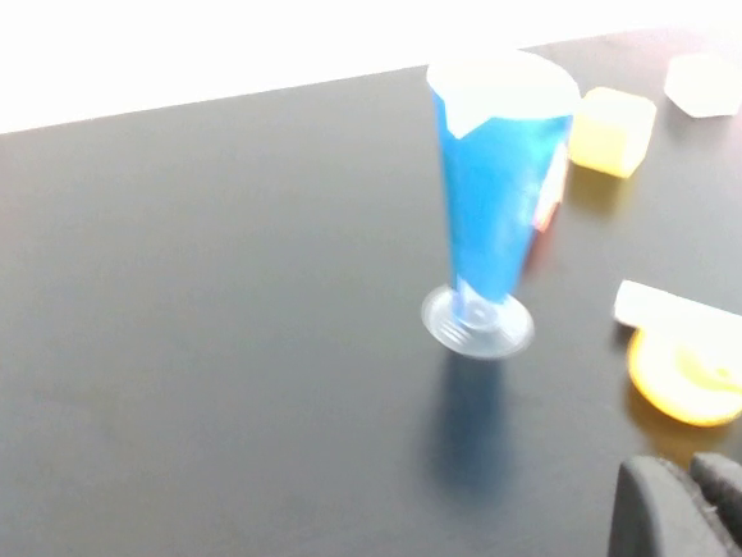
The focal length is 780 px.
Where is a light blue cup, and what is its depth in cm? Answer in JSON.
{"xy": [504, 108], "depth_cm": 30.2}
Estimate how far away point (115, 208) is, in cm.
47.1
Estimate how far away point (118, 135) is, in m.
0.541
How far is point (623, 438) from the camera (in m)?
0.341
